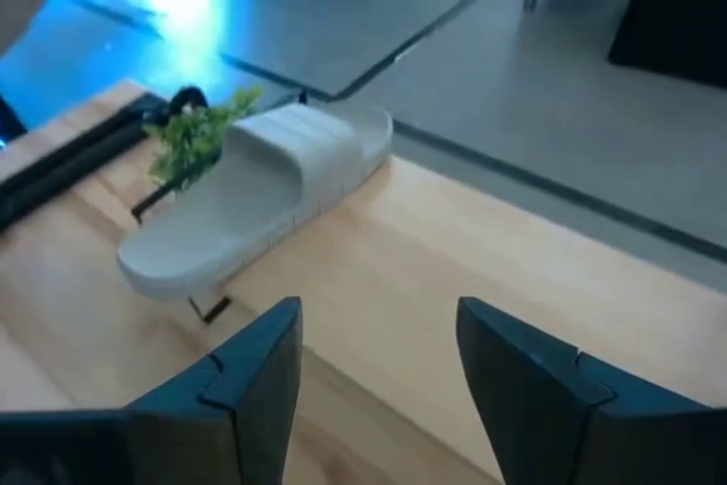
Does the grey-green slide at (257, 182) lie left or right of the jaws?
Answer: Pretty sure it's left.
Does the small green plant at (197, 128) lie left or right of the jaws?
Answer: Pretty sure it's left.
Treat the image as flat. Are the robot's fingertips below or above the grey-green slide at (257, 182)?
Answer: In the image, the robot's fingertips are below the grey-green slide at (257, 182).
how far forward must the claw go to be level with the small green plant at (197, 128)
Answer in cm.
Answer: Roughly 38.9 centimetres ahead of the tips.
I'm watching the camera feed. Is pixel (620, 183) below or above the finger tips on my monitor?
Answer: Pixel (620, 183) appears above the finger tips in the image.
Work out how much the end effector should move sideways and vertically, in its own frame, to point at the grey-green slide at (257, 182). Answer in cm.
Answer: Move the gripper 8.6 centimetres left and 2.5 centimetres down.
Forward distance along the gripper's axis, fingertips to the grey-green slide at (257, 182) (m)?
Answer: 0.260 metres from the fingertips.
